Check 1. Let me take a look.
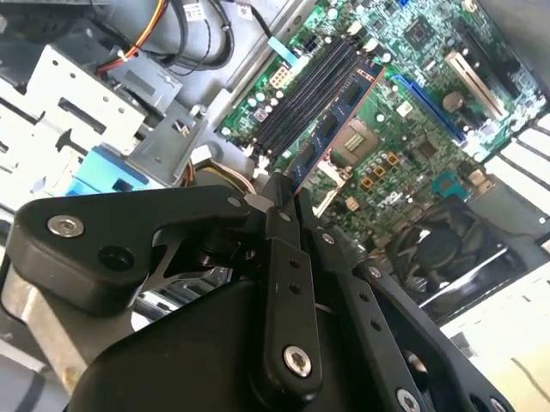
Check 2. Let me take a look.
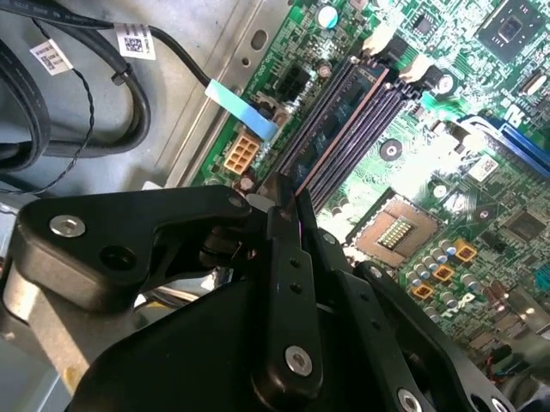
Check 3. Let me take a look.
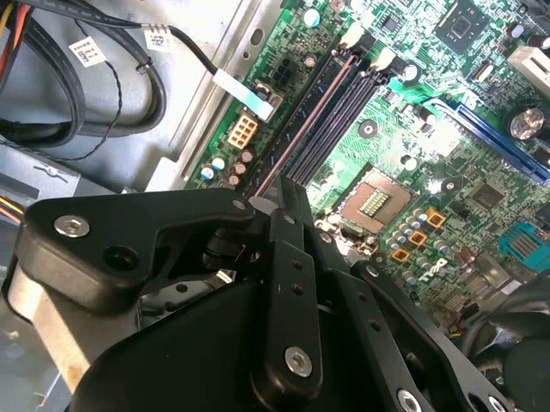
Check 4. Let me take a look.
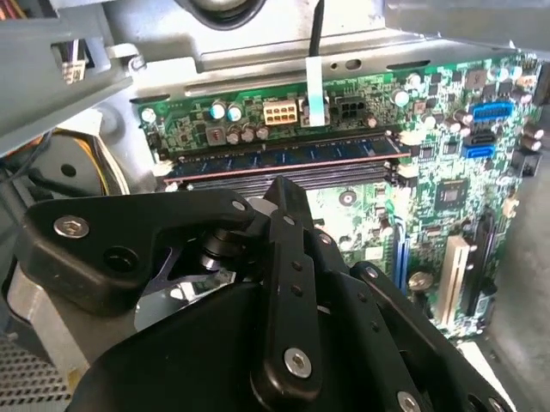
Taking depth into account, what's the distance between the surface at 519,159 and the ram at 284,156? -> About 15.1 cm
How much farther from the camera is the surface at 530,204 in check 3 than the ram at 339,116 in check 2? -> 8.3 cm
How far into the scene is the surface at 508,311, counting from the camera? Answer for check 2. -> About 23.5 cm
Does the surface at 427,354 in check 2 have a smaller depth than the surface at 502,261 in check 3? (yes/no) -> Yes
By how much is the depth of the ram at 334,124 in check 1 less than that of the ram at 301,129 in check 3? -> 3.1 cm
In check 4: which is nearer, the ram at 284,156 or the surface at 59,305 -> The surface at 59,305
